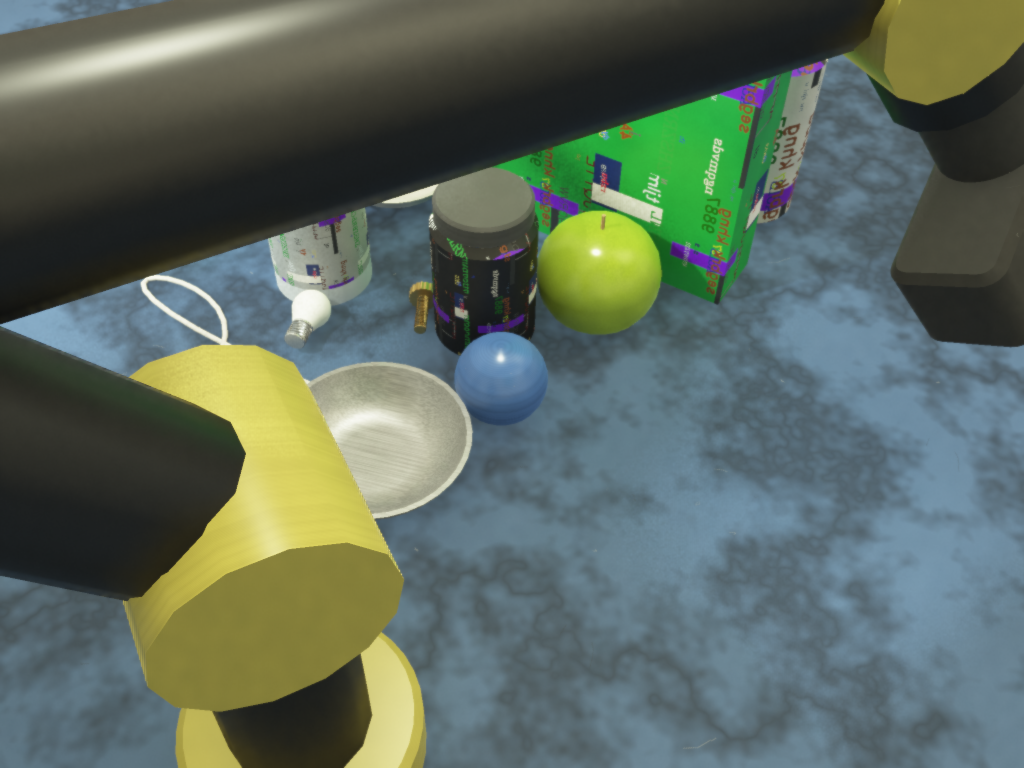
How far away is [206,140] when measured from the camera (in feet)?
0.821

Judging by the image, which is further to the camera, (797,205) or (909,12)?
(797,205)

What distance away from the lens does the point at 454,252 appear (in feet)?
1.984

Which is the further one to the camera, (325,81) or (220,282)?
(220,282)

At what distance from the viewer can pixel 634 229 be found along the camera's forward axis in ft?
2.142

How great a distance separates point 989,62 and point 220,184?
309 mm

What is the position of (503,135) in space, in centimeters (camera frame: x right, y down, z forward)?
(-0.2, -7.1, 30.4)

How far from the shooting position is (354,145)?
274mm

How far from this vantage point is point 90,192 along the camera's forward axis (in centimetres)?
23.9

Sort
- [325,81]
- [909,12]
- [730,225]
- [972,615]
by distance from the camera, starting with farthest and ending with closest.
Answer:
[730,225], [972,615], [909,12], [325,81]

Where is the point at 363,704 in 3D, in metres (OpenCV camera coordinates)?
(-0.063, 0.137, 0.457)

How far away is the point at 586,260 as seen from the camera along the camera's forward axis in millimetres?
636

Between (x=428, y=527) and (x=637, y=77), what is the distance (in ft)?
1.076

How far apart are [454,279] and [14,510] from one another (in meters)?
0.372

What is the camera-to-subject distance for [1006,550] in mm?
582

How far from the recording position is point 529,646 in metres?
0.541

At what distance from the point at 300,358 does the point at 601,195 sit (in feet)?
0.726
